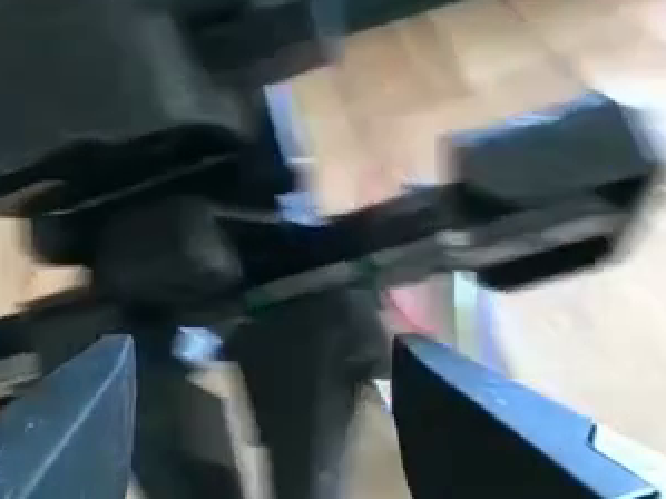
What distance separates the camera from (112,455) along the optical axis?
0.08 m

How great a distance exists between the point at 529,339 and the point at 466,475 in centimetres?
17.5

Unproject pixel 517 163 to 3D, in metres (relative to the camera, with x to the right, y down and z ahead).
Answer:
(0.032, -0.015, 0.138)

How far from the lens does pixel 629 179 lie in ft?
0.45

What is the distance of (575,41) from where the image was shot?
1.274ft

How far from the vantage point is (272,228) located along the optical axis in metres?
0.15

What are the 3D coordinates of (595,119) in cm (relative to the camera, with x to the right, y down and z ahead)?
(4.5, -2.3, 13.7)

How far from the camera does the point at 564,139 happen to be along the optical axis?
0.450ft

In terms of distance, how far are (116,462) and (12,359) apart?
3.14 inches

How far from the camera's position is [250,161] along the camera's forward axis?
0.478ft

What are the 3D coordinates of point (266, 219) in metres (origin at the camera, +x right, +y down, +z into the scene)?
(-0.014, -0.006, 0.150)

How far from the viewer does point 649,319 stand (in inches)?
9.87

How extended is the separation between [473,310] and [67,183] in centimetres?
17.5

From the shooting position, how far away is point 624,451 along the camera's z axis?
7.5 cm

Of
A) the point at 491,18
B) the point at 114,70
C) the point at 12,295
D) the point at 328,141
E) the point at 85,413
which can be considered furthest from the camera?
the point at 491,18

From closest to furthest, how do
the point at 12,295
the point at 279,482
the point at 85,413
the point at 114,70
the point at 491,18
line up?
the point at 85,413
the point at 114,70
the point at 279,482
the point at 12,295
the point at 491,18

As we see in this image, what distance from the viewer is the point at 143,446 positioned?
0.454 ft

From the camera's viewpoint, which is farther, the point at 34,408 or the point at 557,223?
the point at 557,223

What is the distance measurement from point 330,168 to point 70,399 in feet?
0.93

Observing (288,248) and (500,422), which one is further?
(288,248)

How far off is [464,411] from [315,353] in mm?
56

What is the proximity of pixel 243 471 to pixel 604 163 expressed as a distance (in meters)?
0.10

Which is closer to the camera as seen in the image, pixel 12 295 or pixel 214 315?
pixel 214 315
